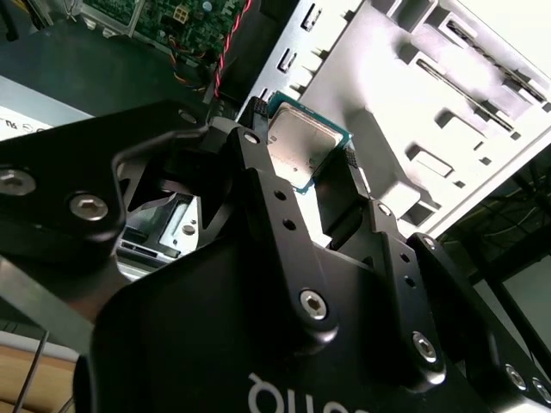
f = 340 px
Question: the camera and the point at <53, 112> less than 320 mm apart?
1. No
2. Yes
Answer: 2. Yes

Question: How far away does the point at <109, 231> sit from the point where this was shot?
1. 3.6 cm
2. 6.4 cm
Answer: 2. 6.4 cm

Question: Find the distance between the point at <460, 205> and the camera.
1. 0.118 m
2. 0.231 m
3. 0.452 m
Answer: 3. 0.452 m

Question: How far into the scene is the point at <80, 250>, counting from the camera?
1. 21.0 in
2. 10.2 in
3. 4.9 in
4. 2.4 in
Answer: 4. 2.4 in

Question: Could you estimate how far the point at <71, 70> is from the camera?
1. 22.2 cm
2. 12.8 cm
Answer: 1. 22.2 cm

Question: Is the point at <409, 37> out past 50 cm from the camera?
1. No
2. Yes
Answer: 1. No

